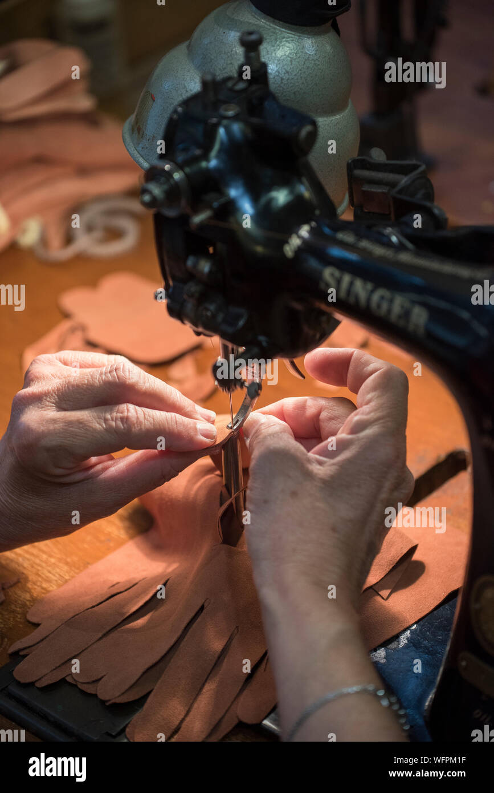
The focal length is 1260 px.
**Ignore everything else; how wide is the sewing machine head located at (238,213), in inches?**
My estimate is 5 in.

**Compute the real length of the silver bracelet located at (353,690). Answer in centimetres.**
Estimated 6 cm.

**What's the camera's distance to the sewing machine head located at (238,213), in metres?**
That's 0.80 m.

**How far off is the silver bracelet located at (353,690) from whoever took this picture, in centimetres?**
I'd estimate 78 cm.

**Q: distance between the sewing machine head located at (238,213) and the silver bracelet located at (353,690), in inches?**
Just about 12 in.

